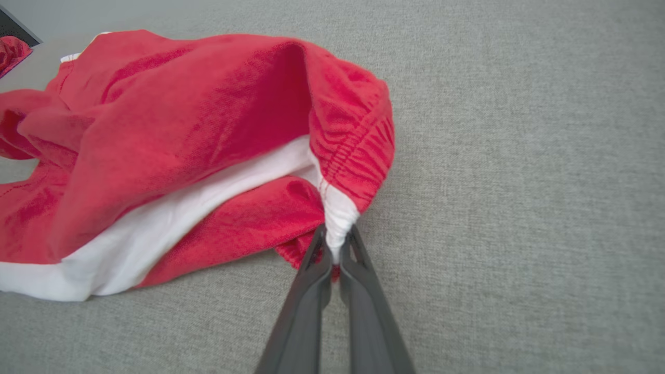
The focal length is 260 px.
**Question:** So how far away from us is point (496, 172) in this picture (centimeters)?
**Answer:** Approx. 12.1 cm.

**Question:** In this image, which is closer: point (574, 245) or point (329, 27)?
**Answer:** Point (574, 245).

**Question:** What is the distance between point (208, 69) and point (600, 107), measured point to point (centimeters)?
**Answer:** Approx. 18.8 cm.

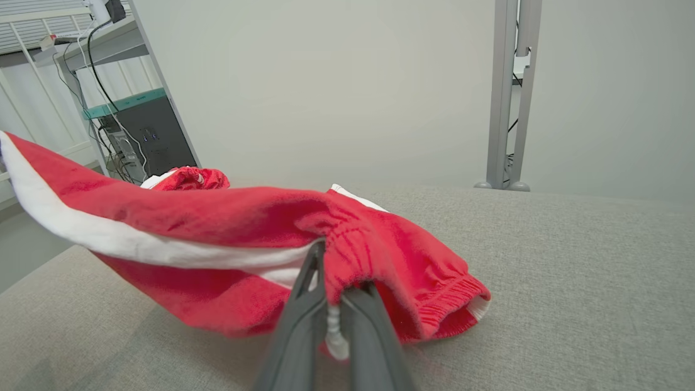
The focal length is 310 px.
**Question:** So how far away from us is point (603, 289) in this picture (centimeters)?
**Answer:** Approx. 23.8 cm.

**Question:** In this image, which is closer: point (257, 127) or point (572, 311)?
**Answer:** Point (572, 311).

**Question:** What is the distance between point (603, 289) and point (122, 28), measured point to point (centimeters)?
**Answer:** Approx. 140.9 cm.

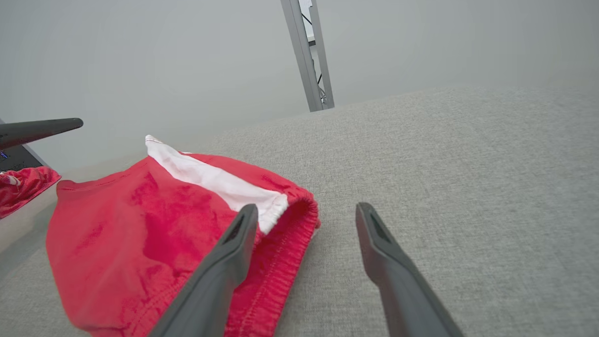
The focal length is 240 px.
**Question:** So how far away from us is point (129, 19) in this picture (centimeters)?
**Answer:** Approx. 57.5 cm.

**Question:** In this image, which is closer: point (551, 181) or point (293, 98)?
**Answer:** Point (551, 181).

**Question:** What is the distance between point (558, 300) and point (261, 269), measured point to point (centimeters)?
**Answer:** Approx. 14.4 cm.

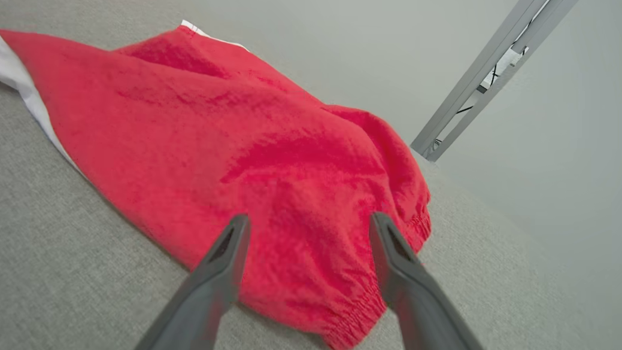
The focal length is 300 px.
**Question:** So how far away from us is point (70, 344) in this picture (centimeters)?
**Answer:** Approx. 11.2 cm.

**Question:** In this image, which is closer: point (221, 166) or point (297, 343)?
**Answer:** Point (297, 343).

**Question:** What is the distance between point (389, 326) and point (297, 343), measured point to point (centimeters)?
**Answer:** Approx. 5.7 cm.

